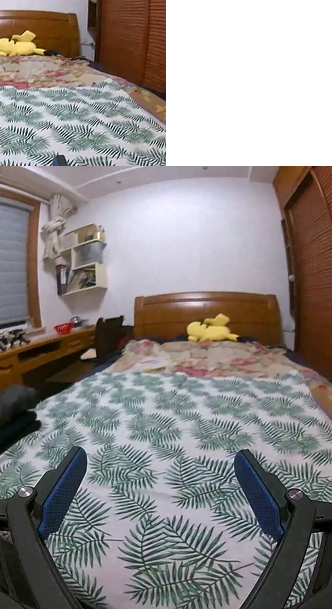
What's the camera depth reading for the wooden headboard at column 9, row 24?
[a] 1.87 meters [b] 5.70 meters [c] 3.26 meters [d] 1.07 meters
[a]
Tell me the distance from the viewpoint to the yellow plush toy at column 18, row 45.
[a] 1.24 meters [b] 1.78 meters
[b]
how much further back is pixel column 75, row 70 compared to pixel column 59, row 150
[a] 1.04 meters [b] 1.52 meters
[a]
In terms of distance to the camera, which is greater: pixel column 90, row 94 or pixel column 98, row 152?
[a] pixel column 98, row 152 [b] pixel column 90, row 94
[b]
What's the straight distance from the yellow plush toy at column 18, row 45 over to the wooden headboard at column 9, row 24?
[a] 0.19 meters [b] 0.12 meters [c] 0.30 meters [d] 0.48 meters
[c]
